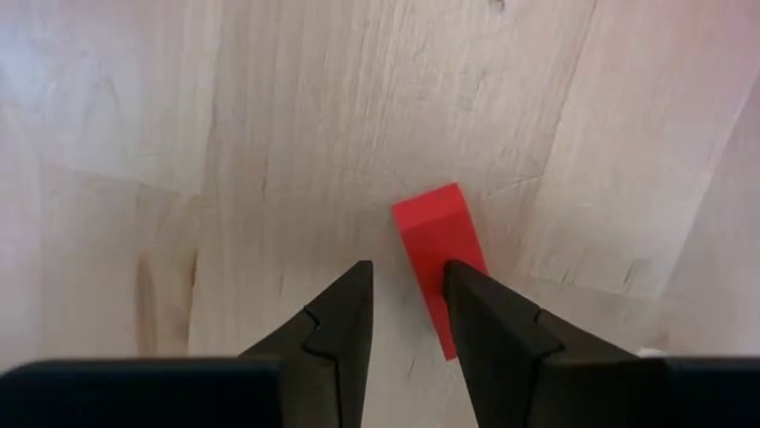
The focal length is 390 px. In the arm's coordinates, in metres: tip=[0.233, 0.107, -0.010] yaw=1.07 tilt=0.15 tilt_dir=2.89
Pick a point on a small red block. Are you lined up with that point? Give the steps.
Small red block: pixel (434, 238)
Going straight down, the gripper lands at: (415, 277)
Offset right in the image ≈ 0.004 m
Offset up in the image ≈ 0.013 m
Image right, in the arm's axes = (cos(yaw), sin(yaw)) = (cos(1.07), sin(1.07)) = (0.480, 0.877)
Image up, in the arm's axes = (-sin(yaw), cos(yaw)) = (-0.877, 0.480)
Move = offset right · image right + offset up · image up = 0.004 · (0.480, 0.877) + 0.013 · (-0.877, 0.480) = (-0.009, 0.010) m
Goal = tip + move = (0.233, 0.107) + (-0.009, 0.010) = (0.224, 0.117) m
Length of the move = √((-0.009)² + 0.010²) = 0.013 m
Lined up (within 0.02 m)? 0.013 < 0.02, so yes
